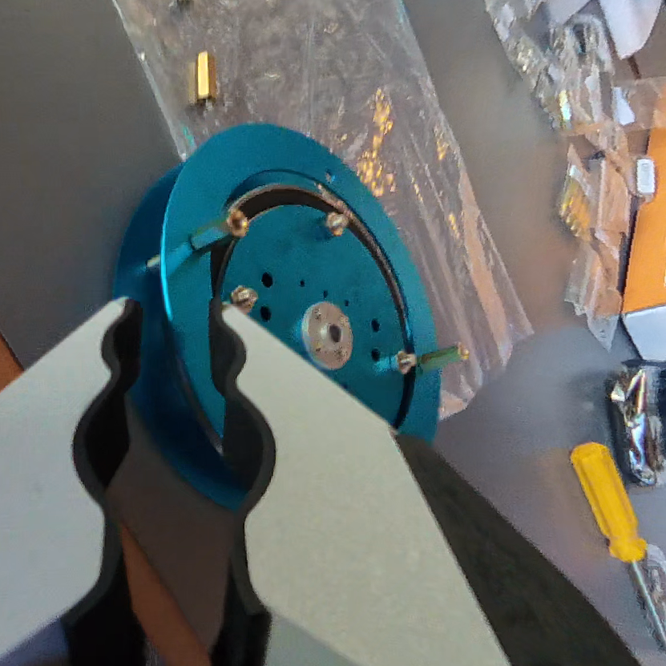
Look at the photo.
1. Can you tell me which is farther away, point <569, 481> or point <290, 280>?
Point <569, 481>
2. What depth would a depth sensor at the camera report for point <18, 548>?
69 mm
3. Between point <635, 645> and point <404, 563>, which is at greater depth?
Point <635, 645>
4. So how far is point <18, 548> from point <290, 280>?
129 mm
5. How far away from the viewer does point <572, 413> sit?
387 mm
6. Camera-to-point <536, 268> range?
388 mm
